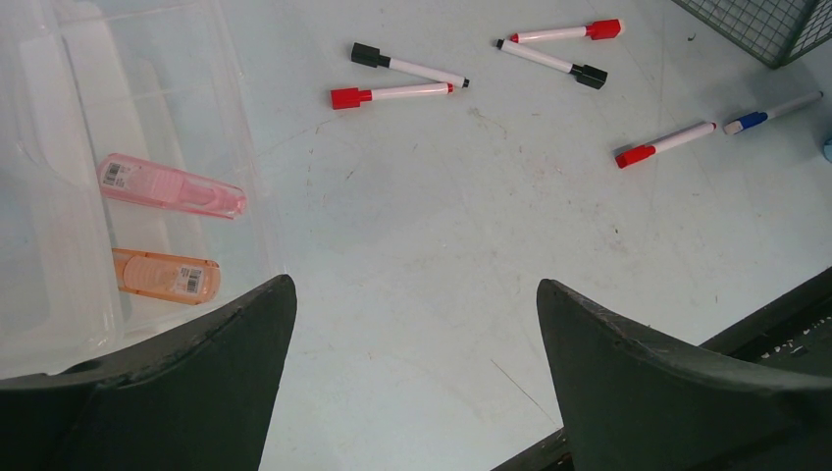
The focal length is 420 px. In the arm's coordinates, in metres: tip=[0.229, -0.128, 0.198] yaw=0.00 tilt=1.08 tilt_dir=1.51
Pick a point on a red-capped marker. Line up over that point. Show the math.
Red-capped marker: at (646, 151)
Where the gripper would land: (391, 305)
Gap right in the image ≈ 0.223 m
Gap up in the image ≈ 0.132 m
Image right, in the arm's axes = (cos(yaw), sin(yaw)) = (cos(0.00), sin(0.00)) = (1.000, 0.000)
Image up, in the arm's axes = (-sin(yaw), cos(yaw)) = (0.000, 1.000)
Move = gap right × image right + gap up × image up = 0.223 × (1.000, 0.000) + 0.132 × (0.000, 1.000) = (0.223, 0.132) m
Goal = tip + move = (0.229, -0.128) + (0.223, 0.132) = (0.452, 0.004) m
Length of the move = √(0.223² + 0.132²) = 0.259 m
Already lined up (within 0.02 m)? 0.259 ≥ 0.02, so no
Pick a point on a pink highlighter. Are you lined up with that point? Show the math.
Pink highlighter: at (136, 181)
Where the gripper would land: (391, 305)
Gap right in the image ≈ -0.153 m
Gap up in the image ≈ 0.068 m
Image right, in the arm's axes = (cos(yaw), sin(yaw)) = (cos(0.00), sin(0.00)) = (1.000, 0.000)
Image up, in the arm's axes = (-sin(yaw), cos(yaw)) = (0.000, 1.000)
Move = gap right × image right + gap up × image up = -0.153 × (1.000, 0.000) + 0.068 × (0.000, 1.000) = (-0.153, 0.068) m
Goal = tip + move = (0.229, -0.128) + (-0.153, 0.068) = (0.076, -0.060) m
Length of the move = √((-0.153)² + 0.068²) = 0.167 m
Lined up (within 0.02 m)? 0.167 ≥ 0.02, so no
